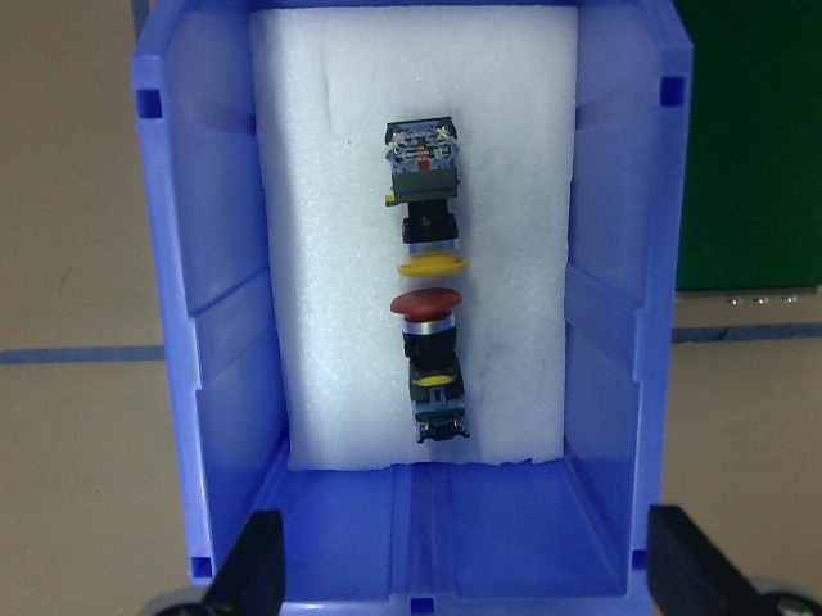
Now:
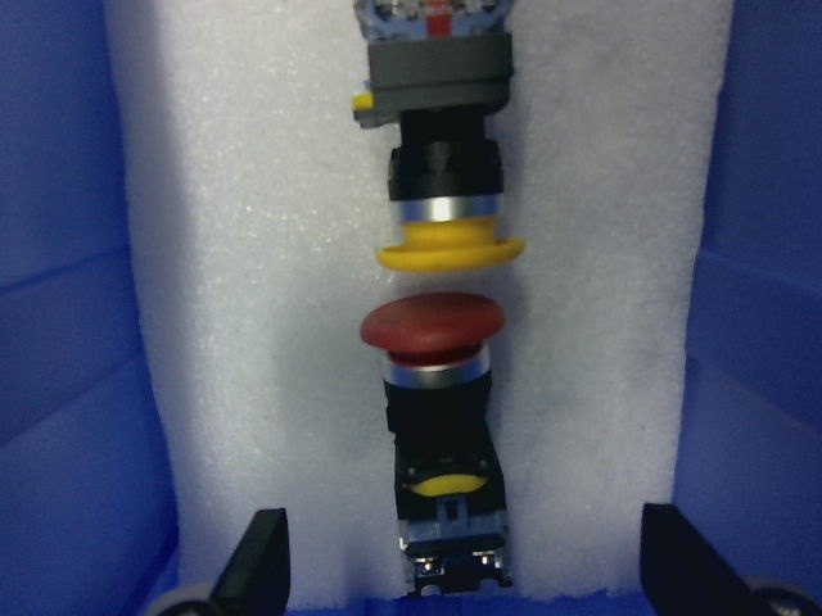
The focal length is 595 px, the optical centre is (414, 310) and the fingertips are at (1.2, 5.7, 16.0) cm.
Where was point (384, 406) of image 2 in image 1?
[403, 345]
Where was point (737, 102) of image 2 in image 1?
[580, 186]
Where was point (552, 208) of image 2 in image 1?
[488, 243]
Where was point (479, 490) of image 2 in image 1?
[450, 384]
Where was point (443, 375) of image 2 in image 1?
[432, 327]
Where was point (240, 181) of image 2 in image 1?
[327, 232]
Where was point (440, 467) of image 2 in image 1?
[431, 372]
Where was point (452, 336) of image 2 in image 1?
[436, 307]
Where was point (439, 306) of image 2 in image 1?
[429, 293]
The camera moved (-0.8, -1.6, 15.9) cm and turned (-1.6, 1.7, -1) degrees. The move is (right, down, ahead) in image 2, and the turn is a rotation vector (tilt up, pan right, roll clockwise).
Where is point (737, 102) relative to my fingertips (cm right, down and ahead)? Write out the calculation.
Same point in image 1: (580, 186)
Lens distortion: small
Without the rotation = (580, 186) rotated by (1.6, -1.7, 1) degrees = (564, 172)
Parallax in x = 564 − 737 = -173 px
Pixels from centre = 564 − 414 = 150 px
Depth = (focal length × move right − pixels from centre × move ahead) / parallax = (595 × (-0.8) − 150 × 15.9) / (-173) = (-476 − 2385) / (-173) = -2861 / (-173) = 16.5 cm
Right of the camera = (x − centre x) × depth / focal length = (737 − 414) × 16.5 / 595 = 9.0 cm
Down from the camera = (y − centre y) × depth / focal length = (102 − 310) × 16.5 / 595 = -5.8 cm
From the fingertips = (right, down, depth) − fingertips = (9.0, -5.8, 16.5) − (1.2, 5.7, 16.0) = (7.8, -11.5, 0.5) cm
Between the fingers? no
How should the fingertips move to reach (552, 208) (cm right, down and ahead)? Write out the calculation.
Same point in image 1: (488, 243)
Lens distortion: small
Without the rotation = (488, 243) rotated by (1.6, -1.7, 1) degrees = (472, 228)
Parallax in x = 472 − 552 = -80 px
Pixels from centre = 472 − 414 = 58 px
Depth = (focal length × move right − pixels from centre × move ahead) / parallax = (595 × (-0.8) − 58 × 15.9) / (-80) = (-476 − 922.2) / (-80) = -1398.2 / (-80) = 17.5 cm
Right of the camera = (x − centre x) × depth / focal length = (552 − 414) × 17.5 / 595 = 4.1 cm
Down from the camera = (y − centre y) × depth / focal length = (208 − 310) × 17.5 / 595 = -3.0 cm
From the fingertips = (right, down, depth) − fingertips = (4.1, -3.0, 17.5) − (1.2, 5.7, 16.0) = (2.9, -8.7, 1.5) cm
Between the fingers? no
